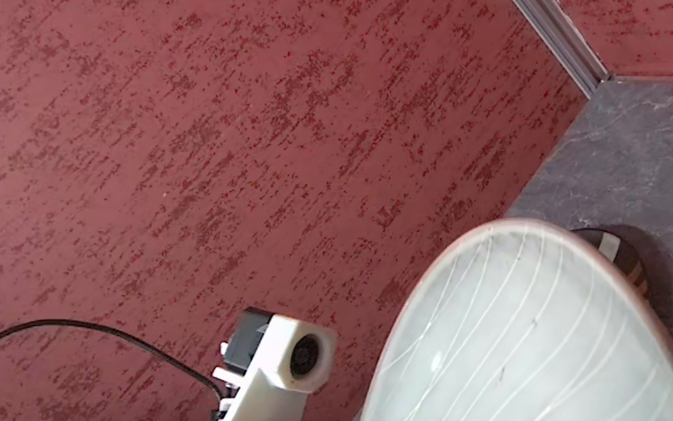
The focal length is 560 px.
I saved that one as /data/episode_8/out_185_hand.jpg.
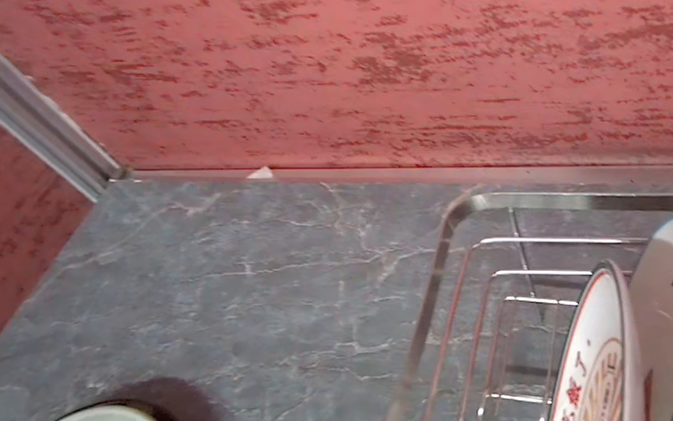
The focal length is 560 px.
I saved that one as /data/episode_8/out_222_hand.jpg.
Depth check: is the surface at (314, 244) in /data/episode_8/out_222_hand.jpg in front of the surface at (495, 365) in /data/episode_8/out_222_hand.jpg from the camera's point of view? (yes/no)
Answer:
no
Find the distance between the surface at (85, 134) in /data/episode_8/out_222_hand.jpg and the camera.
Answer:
I'd estimate 73.5 cm.
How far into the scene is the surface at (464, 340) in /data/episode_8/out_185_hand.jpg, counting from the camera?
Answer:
I'd estimate 20.9 cm.
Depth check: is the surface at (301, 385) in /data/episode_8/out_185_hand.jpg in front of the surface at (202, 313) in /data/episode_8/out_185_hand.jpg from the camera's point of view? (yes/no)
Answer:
yes
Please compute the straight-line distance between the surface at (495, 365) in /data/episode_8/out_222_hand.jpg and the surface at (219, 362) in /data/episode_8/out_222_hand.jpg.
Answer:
The distance is about 22.8 cm.
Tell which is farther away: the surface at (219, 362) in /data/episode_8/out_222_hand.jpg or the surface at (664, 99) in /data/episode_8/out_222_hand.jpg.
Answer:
Probably the surface at (219, 362) in /data/episode_8/out_222_hand.jpg.
